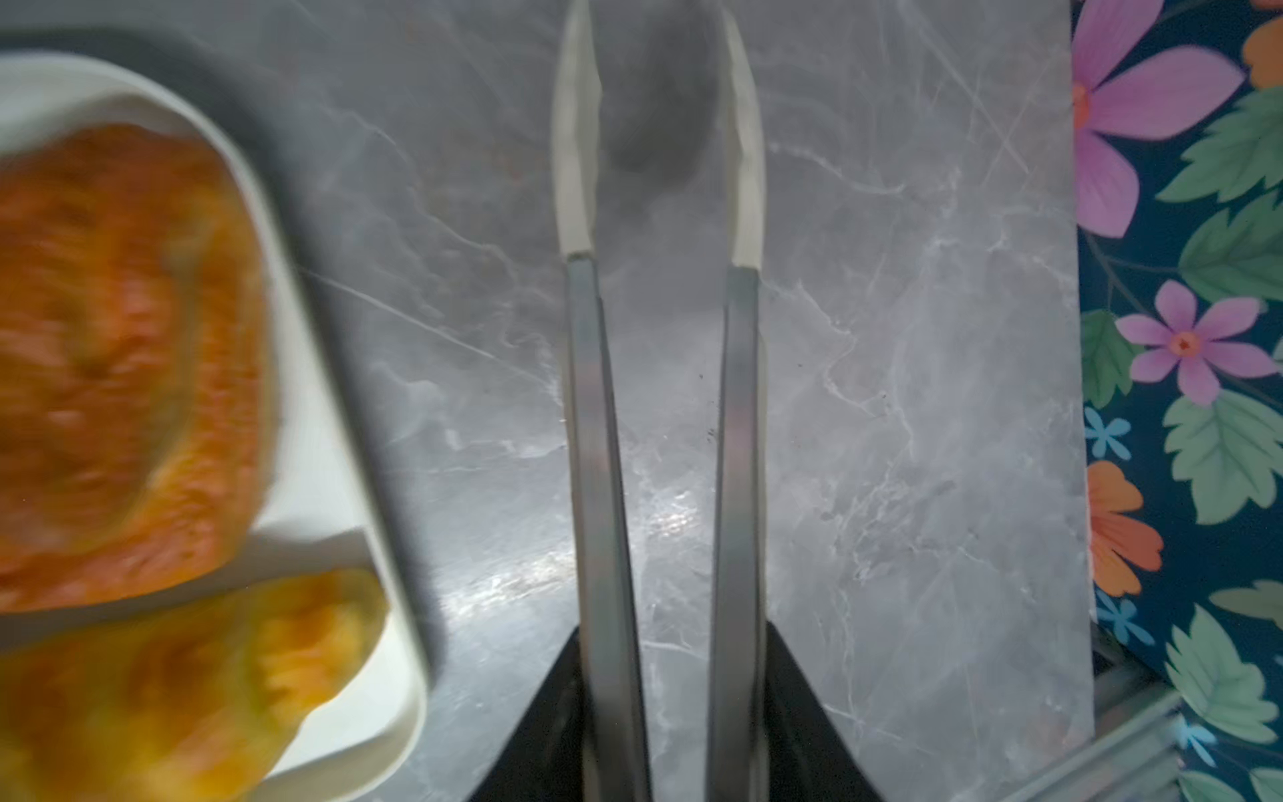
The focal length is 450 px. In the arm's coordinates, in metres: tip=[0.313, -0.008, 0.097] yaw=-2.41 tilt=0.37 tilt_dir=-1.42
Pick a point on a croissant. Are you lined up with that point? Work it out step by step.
Croissant: at (154, 708)
Where the gripper would land: (620, 486)
Error right in the image ~ -0.127 m
Error up in the image ~ -0.031 m
Image right, in the arm's axes = (cos(yaw), sin(yaw)) = (cos(-2.41), sin(-2.41)) = (-0.744, -0.668)
Image up, in the arm's axes = (-sin(yaw), cos(yaw)) = (0.668, -0.744)
Move = error right * image right + error up * image up = -0.127 * (-0.744, -0.668) + (-0.031) * (0.668, -0.744) = (0.074, 0.108) m
Goal = tip + move = (0.313, -0.008) + (0.074, 0.108) = (0.387, 0.100) m
Distance to move = sqrt(0.074**2 + 0.108**2) = 0.131 m
Lined up (within 0.02 m)? 0.131 >= 0.02, so no
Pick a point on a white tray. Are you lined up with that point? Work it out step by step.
White tray: at (318, 527)
Where the gripper would land: (620, 486)
Error right in the image ~ -0.102 m
Error up in the image ~ -0.003 m
Image right, in the arm's axes = (cos(yaw), sin(yaw)) = (cos(-2.41), sin(-2.41)) = (-0.744, -0.668)
Image up, in the arm's axes = (-sin(yaw), cos(yaw)) = (0.668, -0.744)
Move = error right * image right + error up * image up = -0.102 * (-0.744, -0.668) + (-0.003) * (0.668, -0.744) = (0.074, 0.070) m
Goal = tip + move = (0.313, -0.008) + (0.074, 0.070) = (0.387, 0.062) m
Distance to move = sqrt(0.074**2 + 0.070**2) = 0.102 m
Lined up (within 0.02 m)? 0.102 >= 0.02, so no
